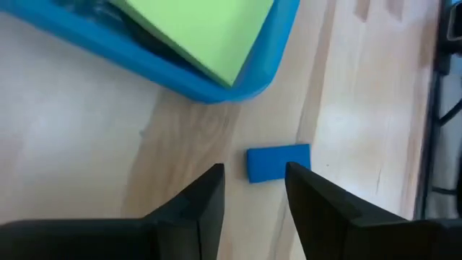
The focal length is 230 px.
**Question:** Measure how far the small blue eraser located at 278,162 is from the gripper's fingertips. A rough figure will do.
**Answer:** The distance separating the small blue eraser located at 278,162 from the fingertips is 3 cm.

